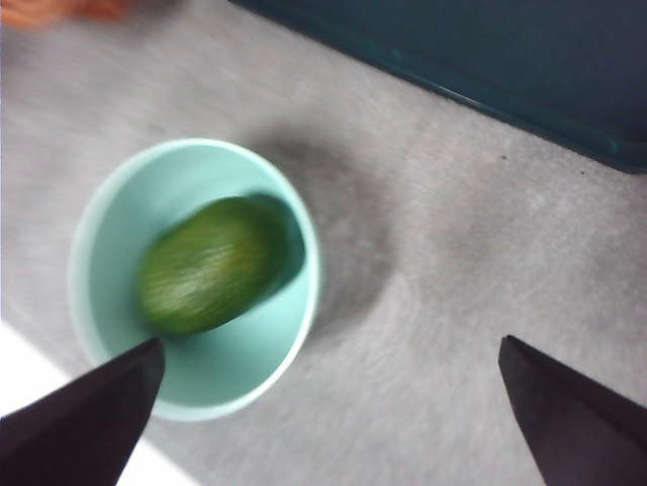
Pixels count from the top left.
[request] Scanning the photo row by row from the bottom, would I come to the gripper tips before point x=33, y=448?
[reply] No.
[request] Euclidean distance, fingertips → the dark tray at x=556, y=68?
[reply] That's about 6.8 in.
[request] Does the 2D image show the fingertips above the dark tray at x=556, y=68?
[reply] No.
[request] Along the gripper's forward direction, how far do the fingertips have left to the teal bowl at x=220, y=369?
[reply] 3.1 in more.
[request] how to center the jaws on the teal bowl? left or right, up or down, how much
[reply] Slide 2.1 in to the left and 2.6 in down.
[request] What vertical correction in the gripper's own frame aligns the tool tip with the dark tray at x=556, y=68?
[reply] For the arm to point straight at the dark tray at x=556, y=68, its up/down shift in the gripper's own frame is 2.8 in up.
